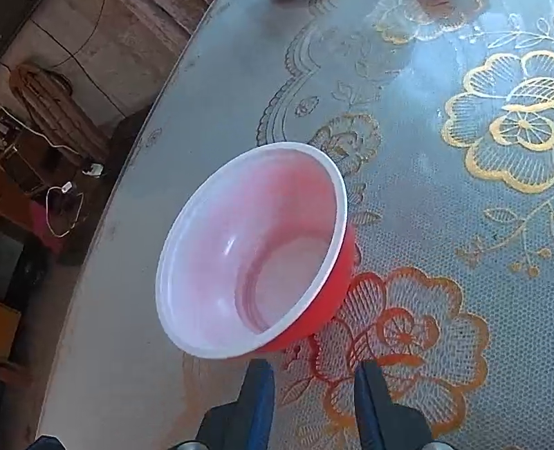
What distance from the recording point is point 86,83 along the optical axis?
4.874 ft

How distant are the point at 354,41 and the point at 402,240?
19.2cm

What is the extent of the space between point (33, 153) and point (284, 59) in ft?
6.367

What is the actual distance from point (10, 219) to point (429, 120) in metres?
2.733

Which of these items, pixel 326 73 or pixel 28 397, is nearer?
pixel 326 73

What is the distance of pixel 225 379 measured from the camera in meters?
0.230

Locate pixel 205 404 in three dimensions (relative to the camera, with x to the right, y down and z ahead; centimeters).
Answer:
(-4.3, 10.3, 22.9)

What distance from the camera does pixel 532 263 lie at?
0.525ft

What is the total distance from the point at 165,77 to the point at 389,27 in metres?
1.262

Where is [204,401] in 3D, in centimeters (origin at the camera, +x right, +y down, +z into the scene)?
(-4.4, 10.1, 23.0)

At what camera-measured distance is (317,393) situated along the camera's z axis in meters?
0.192

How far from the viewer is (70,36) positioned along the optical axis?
1281 mm

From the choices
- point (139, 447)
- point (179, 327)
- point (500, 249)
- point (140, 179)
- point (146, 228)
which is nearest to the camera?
point (500, 249)

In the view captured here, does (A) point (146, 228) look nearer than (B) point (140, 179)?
Yes

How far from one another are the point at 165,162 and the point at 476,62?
28.9 cm

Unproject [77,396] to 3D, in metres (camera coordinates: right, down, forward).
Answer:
(-0.174, 0.142, 0.315)

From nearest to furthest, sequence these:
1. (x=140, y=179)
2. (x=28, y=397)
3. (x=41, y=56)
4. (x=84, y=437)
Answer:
(x=84, y=437)
(x=140, y=179)
(x=41, y=56)
(x=28, y=397)

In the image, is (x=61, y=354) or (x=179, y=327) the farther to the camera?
(x=61, y=354)

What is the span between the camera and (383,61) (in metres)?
0.285

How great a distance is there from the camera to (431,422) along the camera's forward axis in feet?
0.505

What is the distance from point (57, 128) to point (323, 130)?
1755 millimetres

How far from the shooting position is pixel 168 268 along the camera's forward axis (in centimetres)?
22.5

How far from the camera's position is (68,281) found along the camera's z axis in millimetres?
2274
